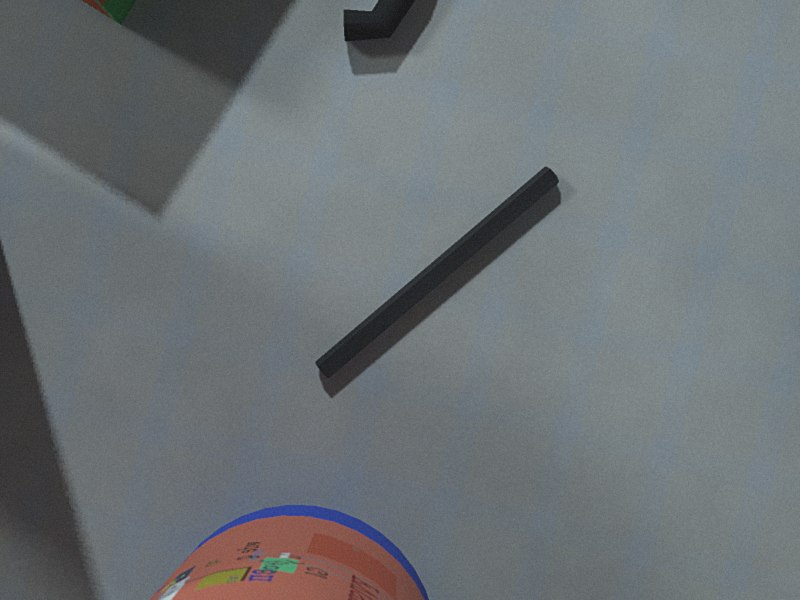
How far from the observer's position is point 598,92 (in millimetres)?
262

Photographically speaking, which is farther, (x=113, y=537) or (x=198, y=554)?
(x=113, y=537)

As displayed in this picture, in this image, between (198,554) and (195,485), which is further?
(195,485)

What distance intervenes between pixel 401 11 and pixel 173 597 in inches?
5.34

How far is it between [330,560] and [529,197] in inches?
3.67

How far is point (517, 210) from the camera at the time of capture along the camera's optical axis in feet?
0.846

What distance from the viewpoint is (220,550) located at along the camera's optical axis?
0.218m

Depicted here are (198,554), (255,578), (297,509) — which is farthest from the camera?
(297,509)

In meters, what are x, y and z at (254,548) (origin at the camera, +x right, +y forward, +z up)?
(-0.026, 0.212, -0.045)

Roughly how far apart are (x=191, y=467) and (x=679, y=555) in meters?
0.109

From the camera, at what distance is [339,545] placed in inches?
8.84

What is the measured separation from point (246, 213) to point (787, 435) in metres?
0.129

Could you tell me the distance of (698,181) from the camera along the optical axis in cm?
26.2

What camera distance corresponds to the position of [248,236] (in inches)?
10.30

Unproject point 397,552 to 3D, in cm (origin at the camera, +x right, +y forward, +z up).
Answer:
(-0.1, 25.5, -5.5)

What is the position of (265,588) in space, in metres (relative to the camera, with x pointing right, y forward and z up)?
(-0.020, 0.180, -0.044)

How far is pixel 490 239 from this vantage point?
0.851 ft

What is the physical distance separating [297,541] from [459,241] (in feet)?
0.254

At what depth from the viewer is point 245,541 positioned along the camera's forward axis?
0.220 meters

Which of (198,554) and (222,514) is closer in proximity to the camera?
(198,554)

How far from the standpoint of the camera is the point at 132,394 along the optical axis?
26.1 centimetres

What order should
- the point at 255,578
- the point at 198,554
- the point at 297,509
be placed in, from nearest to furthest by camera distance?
the point at 255,578
the point at 198,554
the point at 297,509

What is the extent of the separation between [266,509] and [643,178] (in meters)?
0.111
